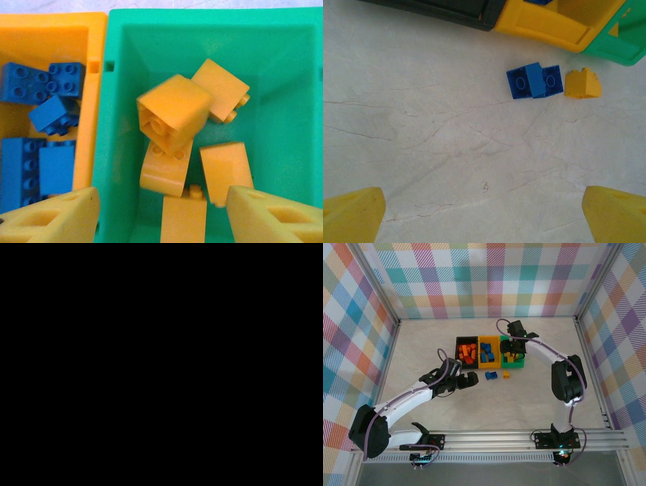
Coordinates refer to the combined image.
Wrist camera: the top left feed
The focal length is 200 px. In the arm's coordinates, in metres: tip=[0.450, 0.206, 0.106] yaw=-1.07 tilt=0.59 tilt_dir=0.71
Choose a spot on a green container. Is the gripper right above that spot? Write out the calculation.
Green container: pixel (121, 101)
Going straight down, the gripper lands at: (170, 180)
Offset right in the image ≈ -0.026 m
Offset up in the image ≈ 0.051 m
Image right, in the arm's axes = (cos(yaw), sin(yaw)) = (cos(-1.07), sin(-1.07)) = (0.480, -0.877)
Image up, in the arm's axes = (-sin(yaw), cos(yaw)) = (0.877, 0.480)
Move = offset right · image right + offset up · image up = -0.026 · (0.480, -0.877) + 0.051 · (0.877, 0.480) = (0.032, 0.047) m
Goal = tip + move = (0.450, 0.206) + (0.032, 0.047) = (0.482, 0.253) m
Length of the move = √(0.032² + 0.047²) = 0.057 m
Lined up (within 0.02 m)? 0.057 ≥ 0.02, so no
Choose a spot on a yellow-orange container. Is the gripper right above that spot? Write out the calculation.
Yellow-orange container: pixel (96, 76)
Going straight down, the gripper lands at: (170, 180)
Offset right in the image ≈ -0.039 m
Offset up in the image ≈ 0.065 m
Image right, in the arm's axes = (cos(yaw), sin(yaw)) = (cos(-1.07), sin(-1.07)) = (0.480, -0.877)
Image up, in the arm's axes = (-sin(yaw), cos(yaw)) = (0.877, 0.480)
Move = offset right · image right + offset up · image up = -0.039 · (0.480, -0.877) + 0.065 · (0.877, 0.480) = (0.038, 0.065) m
Goal = tip + move = (0.450, 0.206) + (0.038, 0.065) = (0.488, 0.271) m
Length of the move = √(0.038² + 0.065²) = 0.075 m
Lined up (within 0.02 m)? 0.075 ≥ 0.02, so no
